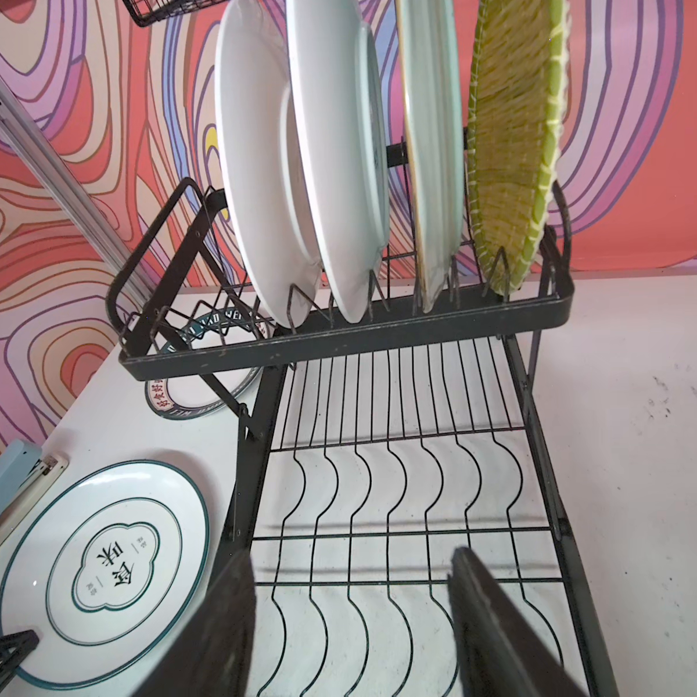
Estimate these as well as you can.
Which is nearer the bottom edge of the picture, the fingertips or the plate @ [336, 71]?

The fingertips

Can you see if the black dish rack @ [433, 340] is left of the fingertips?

No

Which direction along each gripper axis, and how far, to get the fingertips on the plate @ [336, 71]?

0.2 cm to the left, 11.1 cm up, 13.5 cm forward

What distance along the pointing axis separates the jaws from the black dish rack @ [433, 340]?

12.6 cm

